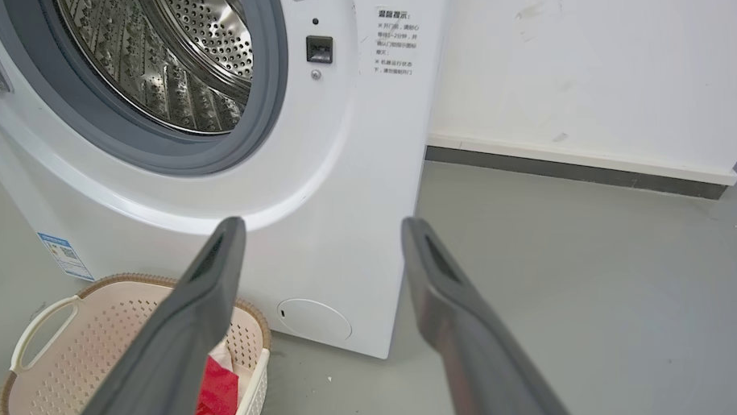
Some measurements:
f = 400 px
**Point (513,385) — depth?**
around 7.1 cm

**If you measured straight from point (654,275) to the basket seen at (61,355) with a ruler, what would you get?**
around 101.5 cm

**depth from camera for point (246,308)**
around 51.3 cm

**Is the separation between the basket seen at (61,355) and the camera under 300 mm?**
no

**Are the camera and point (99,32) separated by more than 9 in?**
yes

